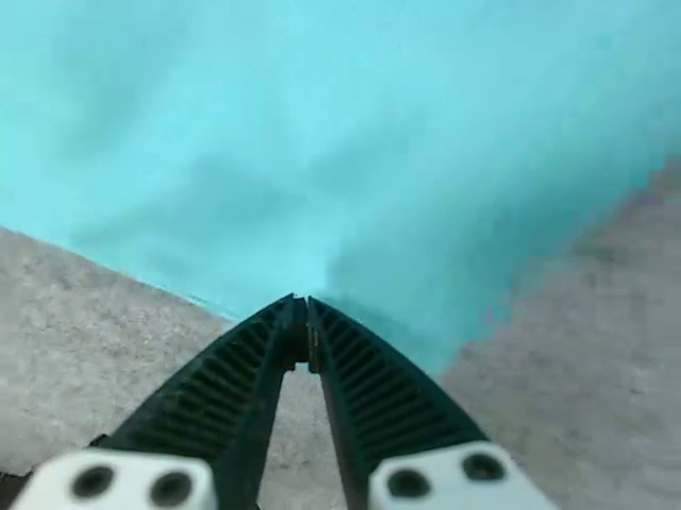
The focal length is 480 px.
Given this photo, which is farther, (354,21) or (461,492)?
(354,21)

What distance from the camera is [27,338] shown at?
19.4 centimetres

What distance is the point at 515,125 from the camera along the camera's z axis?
133 mm

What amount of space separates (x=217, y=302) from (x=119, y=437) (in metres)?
0.093

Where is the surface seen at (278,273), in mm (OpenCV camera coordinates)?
(-20, 8, 166)

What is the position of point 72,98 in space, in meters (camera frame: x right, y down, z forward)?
(-0.075, -0.043, 0.139)

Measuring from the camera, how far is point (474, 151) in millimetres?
137

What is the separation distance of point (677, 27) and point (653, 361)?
11.4cm

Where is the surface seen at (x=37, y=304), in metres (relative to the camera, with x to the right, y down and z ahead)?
(-0.113, 0.021, 0.184)

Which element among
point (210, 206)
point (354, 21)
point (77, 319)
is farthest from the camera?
point (77, 319)

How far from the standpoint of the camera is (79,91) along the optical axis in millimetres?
138

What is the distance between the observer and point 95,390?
0.207 meters

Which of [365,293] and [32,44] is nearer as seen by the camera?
[32,44]

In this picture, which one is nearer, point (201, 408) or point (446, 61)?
point (201, 408)

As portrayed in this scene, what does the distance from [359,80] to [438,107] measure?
23 mm

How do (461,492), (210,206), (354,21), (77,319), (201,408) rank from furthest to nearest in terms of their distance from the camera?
(77,319)
(210,206)
(354,21)
(201,408)
(461,492)

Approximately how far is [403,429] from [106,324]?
14.1 cm

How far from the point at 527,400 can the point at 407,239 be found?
0.087 meters

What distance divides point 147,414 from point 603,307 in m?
0.145

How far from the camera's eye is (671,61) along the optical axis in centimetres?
12.1

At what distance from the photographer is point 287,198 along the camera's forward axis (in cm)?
15.0

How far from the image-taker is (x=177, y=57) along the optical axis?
0.131 m

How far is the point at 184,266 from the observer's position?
0.168 meters
